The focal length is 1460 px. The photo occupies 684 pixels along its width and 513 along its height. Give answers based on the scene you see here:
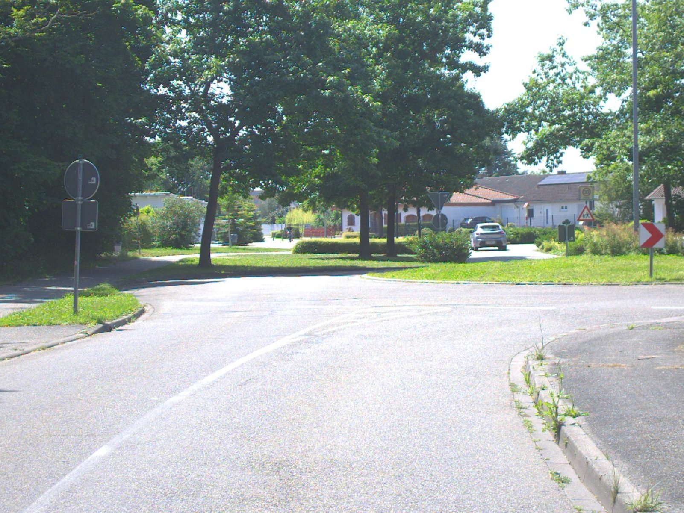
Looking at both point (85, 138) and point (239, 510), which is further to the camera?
point (85, 138)

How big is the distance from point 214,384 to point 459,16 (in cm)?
4697

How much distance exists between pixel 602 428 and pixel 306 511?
3200 mm

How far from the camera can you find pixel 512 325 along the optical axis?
21290 millimetres

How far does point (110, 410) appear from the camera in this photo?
1216 centimetres

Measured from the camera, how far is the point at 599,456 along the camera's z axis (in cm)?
916

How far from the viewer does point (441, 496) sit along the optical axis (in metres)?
8.37

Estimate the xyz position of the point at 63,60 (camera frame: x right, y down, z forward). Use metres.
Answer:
(-7.14, -5.00, 37.51)

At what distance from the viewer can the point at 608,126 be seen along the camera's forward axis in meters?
58.3

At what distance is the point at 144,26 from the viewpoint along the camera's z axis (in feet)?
128

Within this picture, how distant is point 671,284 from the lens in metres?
29.3

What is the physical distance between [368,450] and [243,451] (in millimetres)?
853

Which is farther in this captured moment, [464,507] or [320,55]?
[320,55]

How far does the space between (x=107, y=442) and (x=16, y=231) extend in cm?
2738

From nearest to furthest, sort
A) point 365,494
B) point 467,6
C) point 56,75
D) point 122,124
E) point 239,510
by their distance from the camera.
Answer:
point 239,510, point 365,494, point 56,75, point 122,124, point 467,6

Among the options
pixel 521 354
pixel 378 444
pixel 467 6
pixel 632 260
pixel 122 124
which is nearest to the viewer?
pixel 378 444

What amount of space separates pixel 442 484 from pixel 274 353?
8.35 meters

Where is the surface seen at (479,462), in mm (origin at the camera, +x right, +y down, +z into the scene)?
(892, 1328, 9522)

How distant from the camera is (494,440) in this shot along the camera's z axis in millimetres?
10460

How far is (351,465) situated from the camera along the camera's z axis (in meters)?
9.31

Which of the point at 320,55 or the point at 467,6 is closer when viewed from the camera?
the point at 320,55

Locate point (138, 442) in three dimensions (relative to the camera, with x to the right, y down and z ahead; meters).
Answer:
(-1.43, 1.30, 10.25)

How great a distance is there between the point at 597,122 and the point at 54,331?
136 feet
